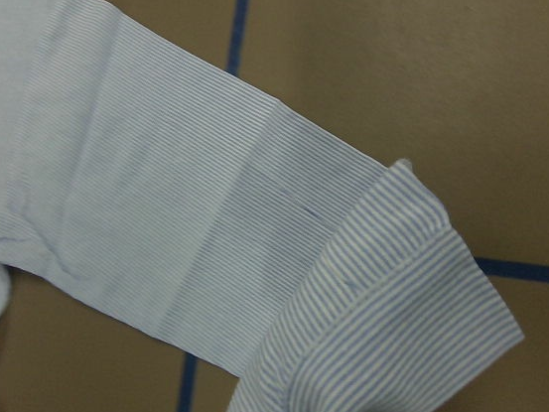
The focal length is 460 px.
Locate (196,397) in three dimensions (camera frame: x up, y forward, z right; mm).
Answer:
(-127, 304, -52)

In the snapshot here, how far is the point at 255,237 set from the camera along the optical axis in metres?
0.309

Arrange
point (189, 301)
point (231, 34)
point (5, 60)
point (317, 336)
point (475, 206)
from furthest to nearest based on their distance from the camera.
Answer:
1. point (5, 60)
2. point (231, 34)
3. point (189, 301)
4. point (475, 206)
5. point (317, 336)

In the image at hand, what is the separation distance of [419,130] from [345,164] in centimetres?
5.2

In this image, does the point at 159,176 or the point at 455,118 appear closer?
the point at 455,118

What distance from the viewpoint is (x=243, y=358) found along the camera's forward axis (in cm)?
29.9

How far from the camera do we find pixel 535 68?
290mm

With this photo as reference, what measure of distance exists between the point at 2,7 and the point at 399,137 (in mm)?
345

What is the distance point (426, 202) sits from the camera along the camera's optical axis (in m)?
0.158

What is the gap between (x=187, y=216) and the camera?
1.057ft

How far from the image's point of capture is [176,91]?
34.0 cm

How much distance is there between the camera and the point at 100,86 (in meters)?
0.352

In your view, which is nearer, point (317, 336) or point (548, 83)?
point (317, 336)

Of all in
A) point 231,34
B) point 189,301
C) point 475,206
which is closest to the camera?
point 475,206

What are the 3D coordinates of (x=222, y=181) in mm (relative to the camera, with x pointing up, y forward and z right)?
(17, 320, -36)

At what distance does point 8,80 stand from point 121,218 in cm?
14.9

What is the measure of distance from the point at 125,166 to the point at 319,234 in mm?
150

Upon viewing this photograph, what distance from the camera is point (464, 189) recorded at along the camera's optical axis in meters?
0.288

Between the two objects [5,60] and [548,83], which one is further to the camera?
[5,60]

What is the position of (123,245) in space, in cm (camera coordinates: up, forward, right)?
(-2.8, 32.9, -10.8)

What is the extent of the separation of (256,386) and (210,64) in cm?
25.0

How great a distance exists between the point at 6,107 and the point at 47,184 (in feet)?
0.250

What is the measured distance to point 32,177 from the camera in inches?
13.65
